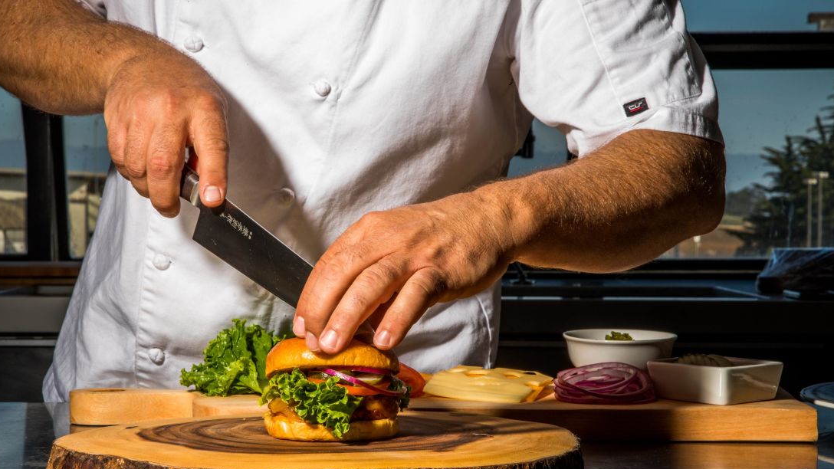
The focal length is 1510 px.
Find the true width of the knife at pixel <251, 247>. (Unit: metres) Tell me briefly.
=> Something like 0.04 metres.
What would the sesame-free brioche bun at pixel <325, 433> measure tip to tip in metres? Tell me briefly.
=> It measures roughly 0.11 metres.
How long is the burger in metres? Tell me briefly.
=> 0.12 metres or so.
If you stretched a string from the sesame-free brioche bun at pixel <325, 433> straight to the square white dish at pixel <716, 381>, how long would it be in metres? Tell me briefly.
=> About 0.39 metres, straight-line.
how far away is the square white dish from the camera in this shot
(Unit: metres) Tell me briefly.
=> The square white dish sits about 1.37 metres away.
